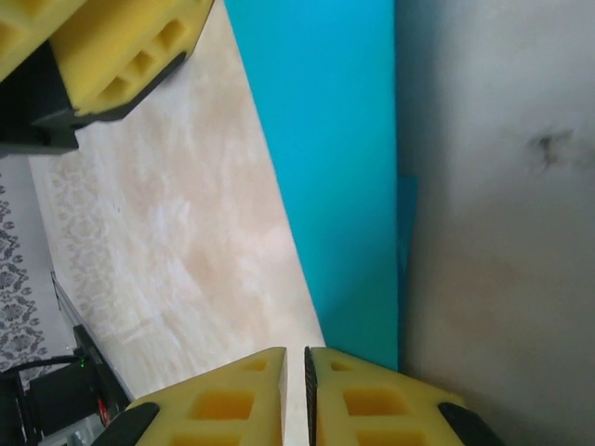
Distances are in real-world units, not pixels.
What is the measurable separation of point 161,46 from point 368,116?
0.076m

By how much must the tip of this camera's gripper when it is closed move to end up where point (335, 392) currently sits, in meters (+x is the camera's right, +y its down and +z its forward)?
(0.006, -0.005, -0.026)

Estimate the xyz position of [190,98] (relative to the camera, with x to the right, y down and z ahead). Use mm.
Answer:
(-38, -45, 129)

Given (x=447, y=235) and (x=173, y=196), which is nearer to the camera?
(x=447, y=235)

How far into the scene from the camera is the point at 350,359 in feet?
0.265

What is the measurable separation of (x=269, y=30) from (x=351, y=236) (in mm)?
47

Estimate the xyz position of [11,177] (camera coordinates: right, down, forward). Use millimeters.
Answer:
(-459, -79, 580)

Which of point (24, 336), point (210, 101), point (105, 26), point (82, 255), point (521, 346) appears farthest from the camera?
point (24, 336)

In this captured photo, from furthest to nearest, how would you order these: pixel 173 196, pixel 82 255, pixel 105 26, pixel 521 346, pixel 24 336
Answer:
1. pixel 24 336
2. pixel 82 255
3. pixel 173 196
4. pixel 105 26
5. pixel 521 346

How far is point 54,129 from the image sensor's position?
11.7 centimetres

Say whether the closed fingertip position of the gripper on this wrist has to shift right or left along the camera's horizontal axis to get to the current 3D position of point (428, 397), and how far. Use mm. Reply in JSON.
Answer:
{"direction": "right", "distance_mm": 23}

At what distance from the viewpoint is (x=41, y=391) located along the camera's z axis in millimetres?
373

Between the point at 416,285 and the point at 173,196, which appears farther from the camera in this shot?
the point at 173,196

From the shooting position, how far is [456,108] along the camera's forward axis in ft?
0.199

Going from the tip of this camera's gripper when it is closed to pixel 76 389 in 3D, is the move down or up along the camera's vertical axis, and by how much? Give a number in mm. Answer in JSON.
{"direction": "down", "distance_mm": 140}

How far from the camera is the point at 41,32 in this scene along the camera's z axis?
76mm

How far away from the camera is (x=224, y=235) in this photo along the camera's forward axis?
0.130 m

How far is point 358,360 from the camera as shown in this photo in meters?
0.080

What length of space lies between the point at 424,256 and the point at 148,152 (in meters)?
0.142

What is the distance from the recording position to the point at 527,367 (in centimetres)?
6.1

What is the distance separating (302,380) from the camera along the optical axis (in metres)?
0.113

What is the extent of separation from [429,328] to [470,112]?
42 mm

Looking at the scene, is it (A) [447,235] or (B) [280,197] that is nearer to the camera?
(A) [447,235]

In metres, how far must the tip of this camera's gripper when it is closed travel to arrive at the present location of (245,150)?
0.063

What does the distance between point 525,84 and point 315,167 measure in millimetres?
39

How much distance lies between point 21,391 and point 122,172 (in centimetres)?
31.7

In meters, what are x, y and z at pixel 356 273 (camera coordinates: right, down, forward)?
(0.012, 0.010, 0.075)
